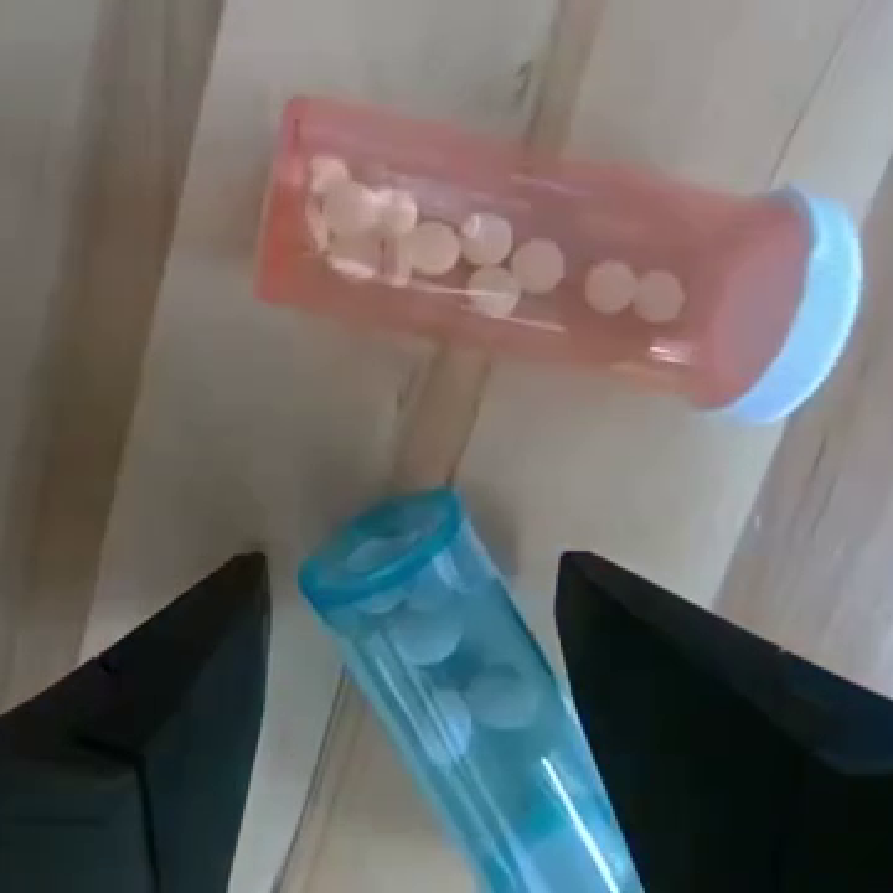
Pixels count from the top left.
Q1. Suppose the camera faces due south. Is the pink bottle at (450,236) on the west or east side of the white cap at (804,363)?
A1. east

Q2. To slide the pink bottle at (450,236) away from the white cap at (804,363), which way should I push it, right or left, from the camera's view?
A2. left

